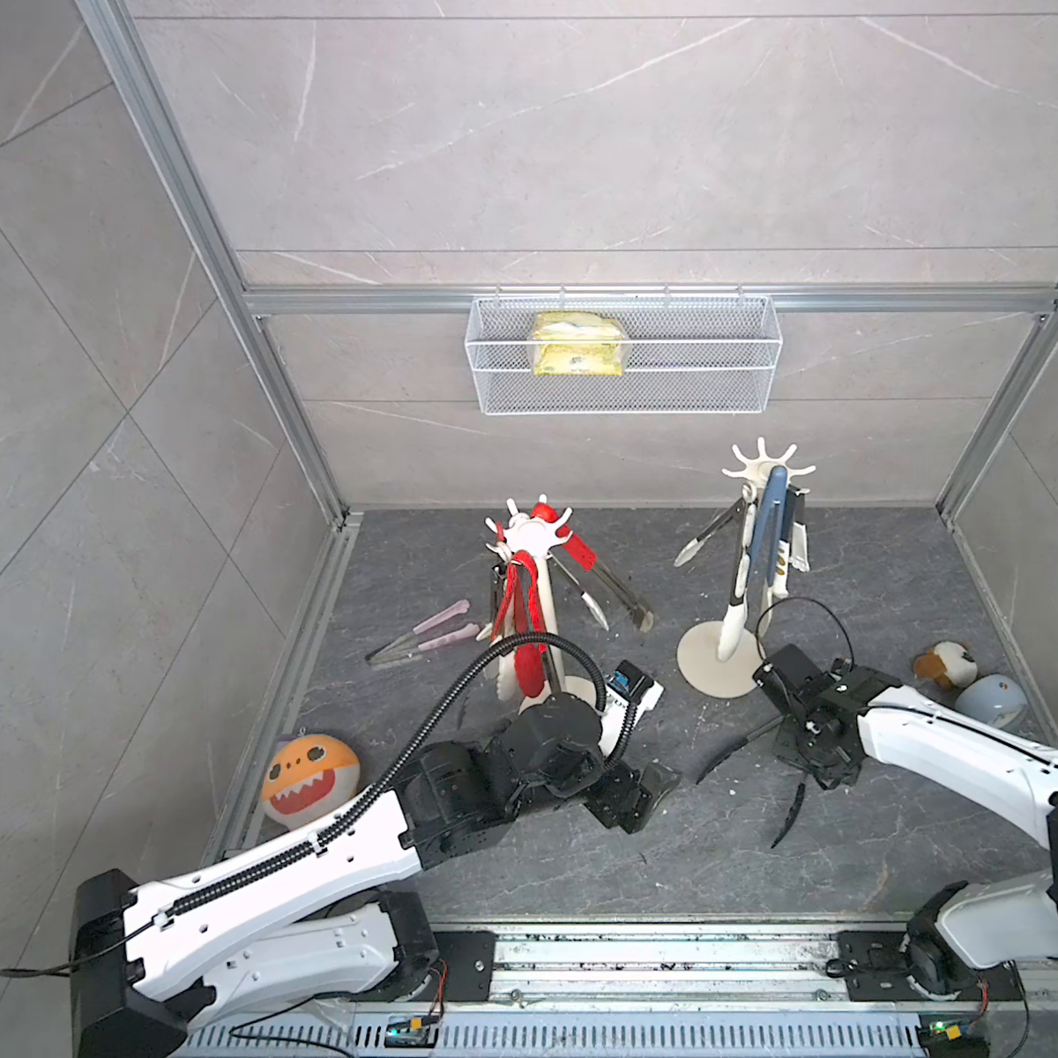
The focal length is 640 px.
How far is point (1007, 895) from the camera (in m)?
0.562
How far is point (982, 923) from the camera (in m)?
0.587
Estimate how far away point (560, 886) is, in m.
0.814
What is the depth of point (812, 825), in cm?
86.0
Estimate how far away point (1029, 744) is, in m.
0.503
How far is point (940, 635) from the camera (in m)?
1.056
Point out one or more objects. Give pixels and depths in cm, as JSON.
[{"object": "red handled steel tongs", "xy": [588, 561], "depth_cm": 75.0}]
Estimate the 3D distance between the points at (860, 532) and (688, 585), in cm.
35.6
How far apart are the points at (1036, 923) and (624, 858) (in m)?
0.460
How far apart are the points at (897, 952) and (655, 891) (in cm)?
28.9
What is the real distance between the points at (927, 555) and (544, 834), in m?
0.822
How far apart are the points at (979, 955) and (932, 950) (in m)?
0.052
